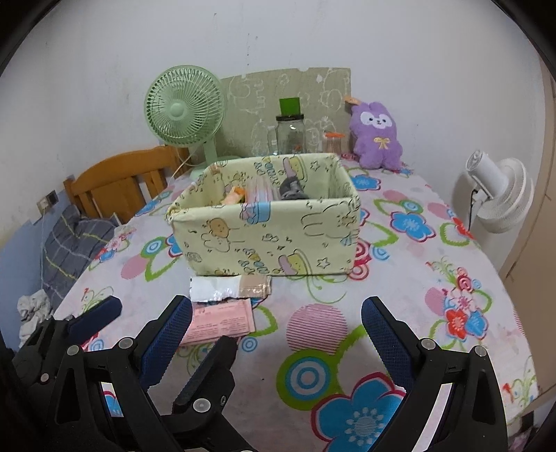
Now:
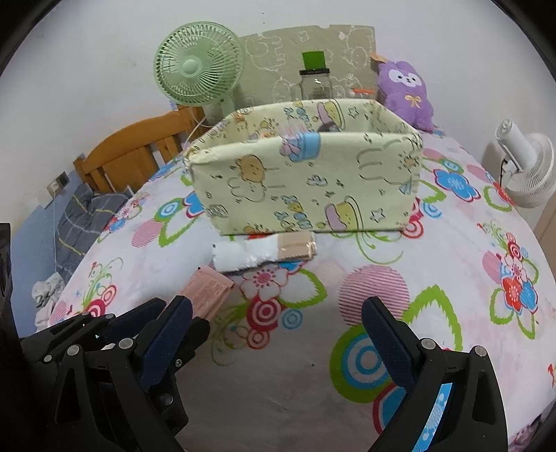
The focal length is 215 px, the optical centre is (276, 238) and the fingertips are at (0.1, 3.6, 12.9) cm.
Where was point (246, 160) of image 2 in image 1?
[214, 221]
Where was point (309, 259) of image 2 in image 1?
[265, 298]
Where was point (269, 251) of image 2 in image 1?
[232, 290]
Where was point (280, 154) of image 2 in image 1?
[240, 218]
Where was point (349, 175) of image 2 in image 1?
[296, 233]
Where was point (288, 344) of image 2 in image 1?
[245, 363]
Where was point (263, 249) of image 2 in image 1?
[228, 288]
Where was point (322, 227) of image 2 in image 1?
[277, 272]
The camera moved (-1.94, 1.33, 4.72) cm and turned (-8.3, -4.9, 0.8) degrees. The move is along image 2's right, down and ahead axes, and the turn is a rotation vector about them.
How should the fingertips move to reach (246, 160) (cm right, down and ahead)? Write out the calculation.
Same point in image 1: (214, 221)
Lens distortion: too large to triangulate
Estimated depth ≈ 14.8 cm
Right of the camera ≈ -2.2 cm
Down from the camera ≈ -5.6 cm
From the fingertips = (right, down, depth) − fingertips = (-2.2, -5.6, 14.8) − (0.1, 3.6, 12.9) = (-2.3, -9.2, 1.9) cm
Between the fingers? no
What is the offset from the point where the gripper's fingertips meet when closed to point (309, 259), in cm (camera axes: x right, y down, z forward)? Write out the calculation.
Same point in image 1: (265, 298)
Lens distortion: small
With the camera's turn undone = (265, 298) rotated by (8.3, 4.9, -0.8) degrees = (284, 265)
Shift in x = 284 − 309 = -25 px
Pixels from centre = 284 − 276 = 8 px
Depth = (focal length × move right − pixels from centre × move ahead) ÷ shift = (215 × (-1.94) − 8 × 4.72) ÷ (-25) = (-417.1 − 37.76) ÷ (-25) = -454.86 ÷ (-25) = 18.2 cm
Right of the camera ≈ 2.9 cm
Down from the camera ≈ 1.9 cm
From the fingertips = (right, down, depth) − fingertips = (2.9, 1.9, 18.2) − (0.1, 3.6, 12.9) = (2.8, -1.7, 5.3) cm
Between the fingers? no
